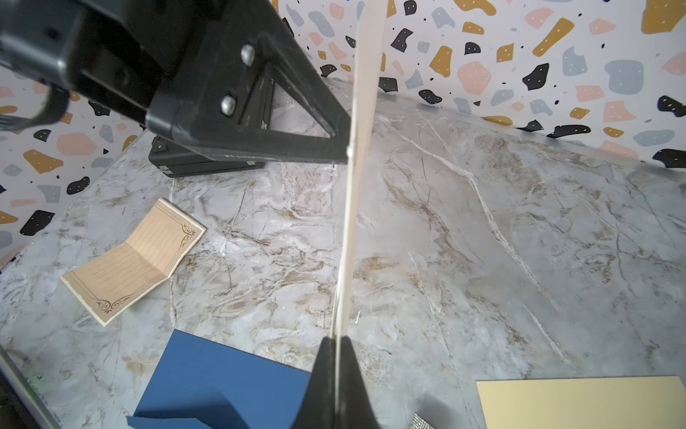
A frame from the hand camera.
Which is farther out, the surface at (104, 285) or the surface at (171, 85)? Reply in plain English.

Of the surface at (104, 285) and the surface at (171, 85), the more distant from the viewpoint is the surface at (104, 285).

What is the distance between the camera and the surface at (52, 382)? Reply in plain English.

The estimated depth of the surface at (52, 382) from the camera is 351 mm.

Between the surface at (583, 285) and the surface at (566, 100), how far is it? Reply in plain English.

From the surface at (566, 100) to the surface at (583, 285) it is 276 mm.

